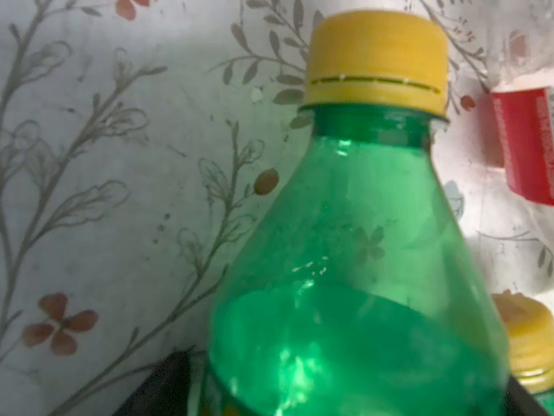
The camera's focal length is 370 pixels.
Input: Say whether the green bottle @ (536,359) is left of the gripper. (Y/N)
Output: N
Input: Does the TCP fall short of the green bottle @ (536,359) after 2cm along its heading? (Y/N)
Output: N
